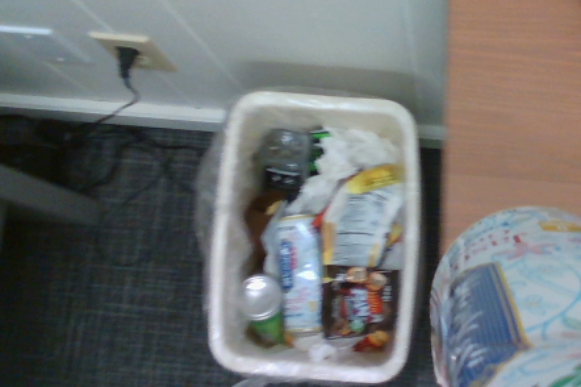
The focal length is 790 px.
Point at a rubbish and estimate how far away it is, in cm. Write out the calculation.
Pixel: (260, 291)
Edges: (260, 275), (263, 345)
Size in the image = √((263 - 260)² + (345 - 275)²) = 70 px
Physical size ≈ 8.2 cm
Depth = focal length × physical size / size in the image = 790 × 8.2 / 70 = 92.5 cm
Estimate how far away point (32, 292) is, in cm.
126.0
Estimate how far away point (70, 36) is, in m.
0.963
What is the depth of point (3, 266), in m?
1.271
